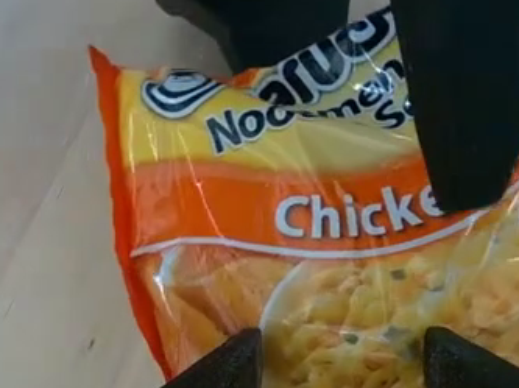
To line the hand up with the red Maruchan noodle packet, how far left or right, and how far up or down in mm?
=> Left by 12 mm; up by 21 mm
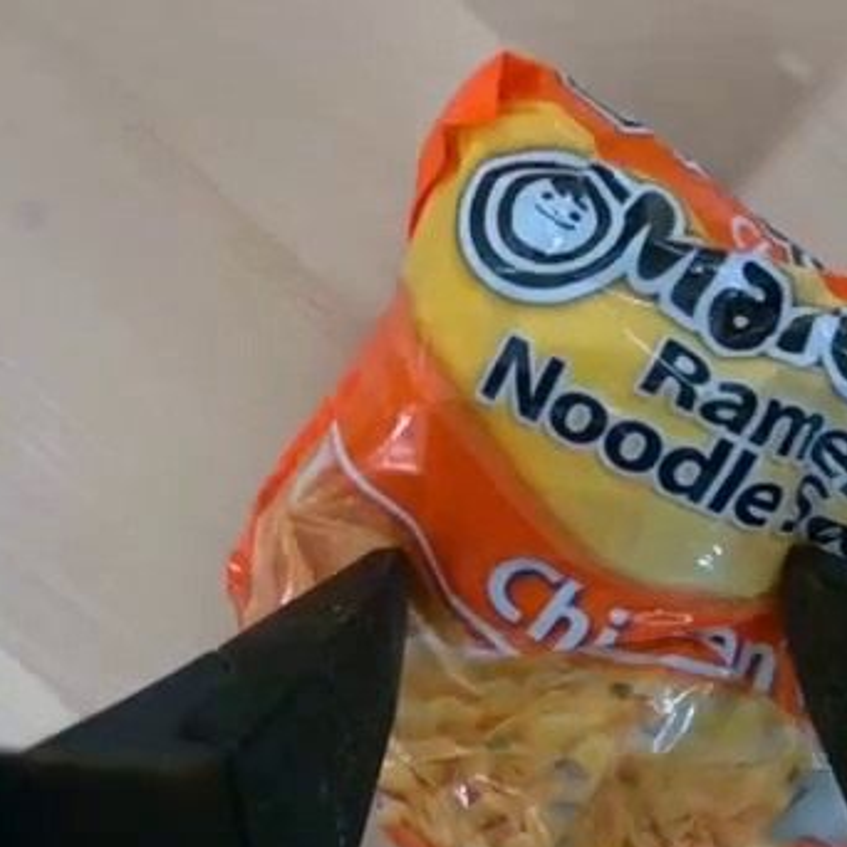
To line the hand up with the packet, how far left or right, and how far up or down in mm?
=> Right by 1 mm; up by 29 mm
